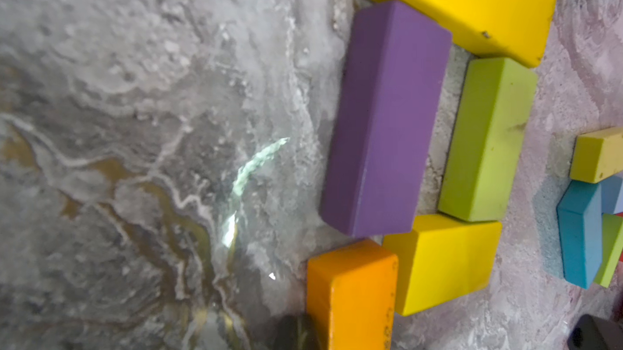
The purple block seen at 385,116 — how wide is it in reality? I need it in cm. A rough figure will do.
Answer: about 3cm
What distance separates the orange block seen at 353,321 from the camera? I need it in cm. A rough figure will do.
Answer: about 9cm
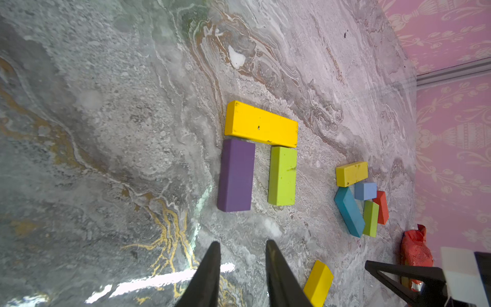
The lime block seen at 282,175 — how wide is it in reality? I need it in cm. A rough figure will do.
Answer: about 3cm
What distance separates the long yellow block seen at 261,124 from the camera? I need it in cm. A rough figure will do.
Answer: about 17cm
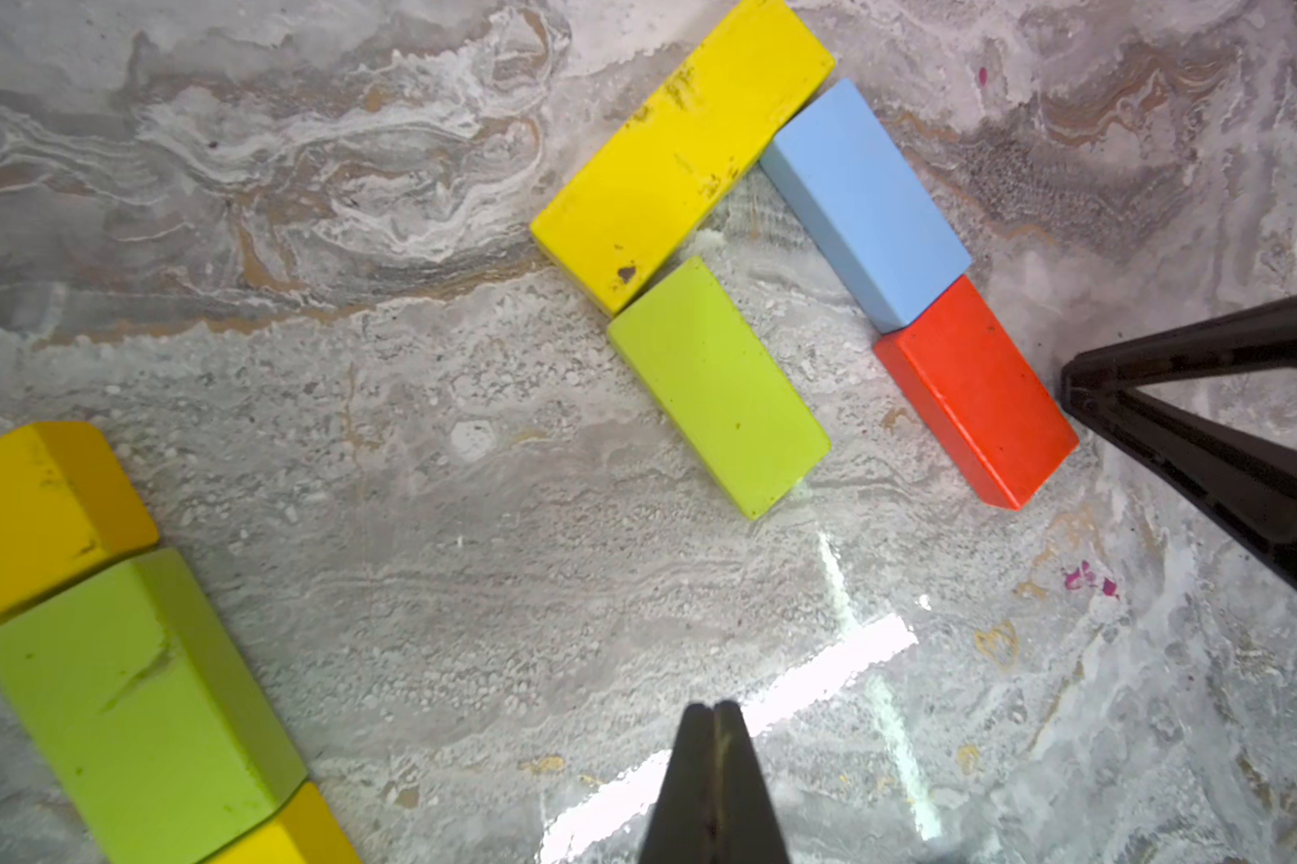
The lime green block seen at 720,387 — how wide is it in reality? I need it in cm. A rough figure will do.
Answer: about 3cm
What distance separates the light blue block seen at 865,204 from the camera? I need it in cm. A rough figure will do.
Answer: about 15cm
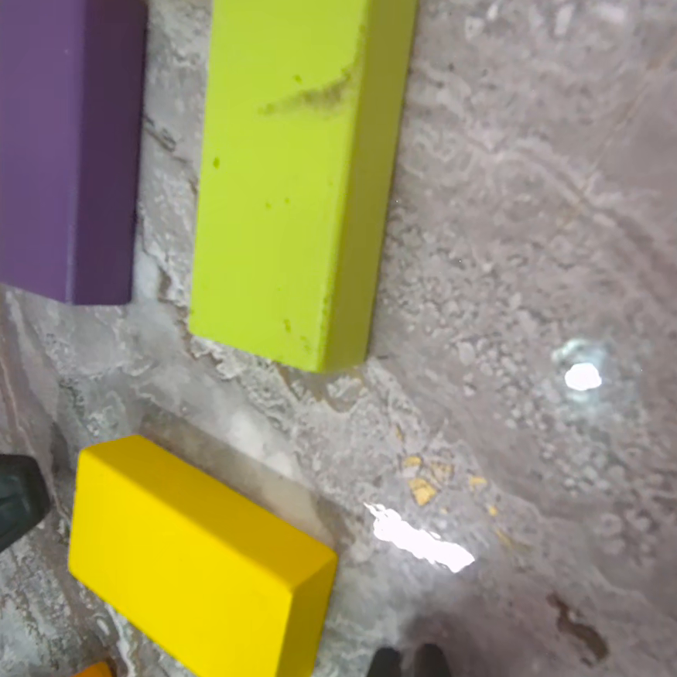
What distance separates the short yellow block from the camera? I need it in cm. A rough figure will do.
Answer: about 10cm
